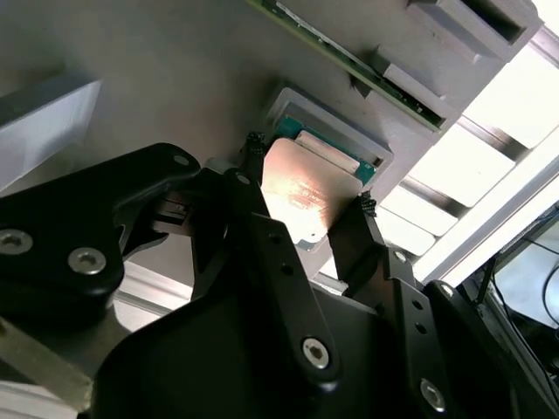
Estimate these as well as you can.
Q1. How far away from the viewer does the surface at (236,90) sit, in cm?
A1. 14.8 cm

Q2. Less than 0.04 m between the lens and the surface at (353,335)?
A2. No

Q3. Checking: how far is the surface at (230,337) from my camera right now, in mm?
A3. 67 mm

